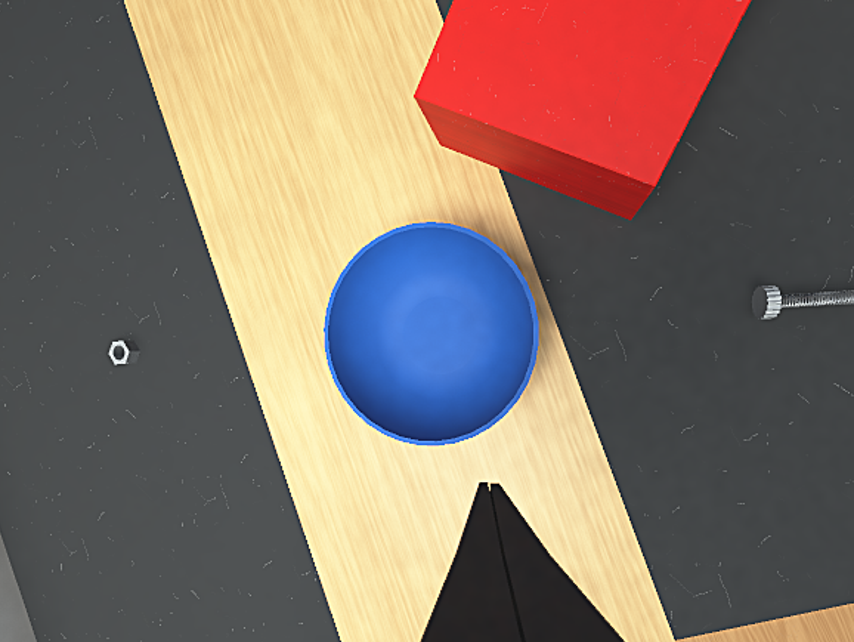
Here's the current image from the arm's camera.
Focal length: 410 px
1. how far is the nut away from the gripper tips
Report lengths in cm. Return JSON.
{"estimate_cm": 37.2}
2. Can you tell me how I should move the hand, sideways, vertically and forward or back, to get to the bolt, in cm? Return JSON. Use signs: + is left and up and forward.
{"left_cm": -16.9, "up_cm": 3.5, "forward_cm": 13.7}
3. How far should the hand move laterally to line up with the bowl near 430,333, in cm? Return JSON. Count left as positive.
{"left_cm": 2.6}
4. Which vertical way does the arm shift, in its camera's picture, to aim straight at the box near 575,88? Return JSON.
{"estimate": "up"}
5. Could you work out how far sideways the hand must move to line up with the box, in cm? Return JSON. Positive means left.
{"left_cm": -5.2}
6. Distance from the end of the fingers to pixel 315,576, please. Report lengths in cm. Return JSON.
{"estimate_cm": 27.8}
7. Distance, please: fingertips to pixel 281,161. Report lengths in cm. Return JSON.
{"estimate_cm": 31.3}
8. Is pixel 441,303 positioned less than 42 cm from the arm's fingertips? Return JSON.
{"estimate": true}
